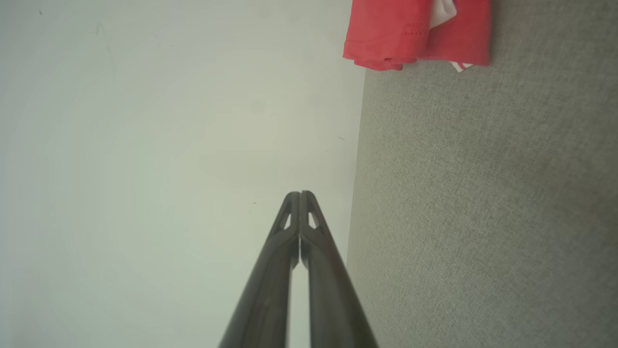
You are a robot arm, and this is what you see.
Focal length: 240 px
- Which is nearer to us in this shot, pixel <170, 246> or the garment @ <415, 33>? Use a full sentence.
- The nearer to the camera, of pixel <170, 246> and the garment @ <415, 33>, is the garment @ <415, 33>.
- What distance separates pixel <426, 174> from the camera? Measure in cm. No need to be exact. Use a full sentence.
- The camera is separated from pixel <426, 174> by 23 cm.
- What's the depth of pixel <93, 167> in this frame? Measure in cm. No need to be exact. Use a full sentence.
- Along the camera's viewing axis, pixel <93, 167> is 46 cm out.
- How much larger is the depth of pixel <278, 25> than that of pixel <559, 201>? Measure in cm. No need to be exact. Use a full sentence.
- From the viewpoint, pixel <278, 25> is farther than pixel <559, 201> by approximately 30 cm.
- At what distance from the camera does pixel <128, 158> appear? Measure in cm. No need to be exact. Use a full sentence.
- From the lens, pixel <128, 158> is about 46 cm away.
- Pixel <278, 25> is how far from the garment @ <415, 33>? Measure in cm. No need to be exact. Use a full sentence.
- The actual distance between the garment @ <415, 33> and pixel <278, 25> is close to 35 cm.
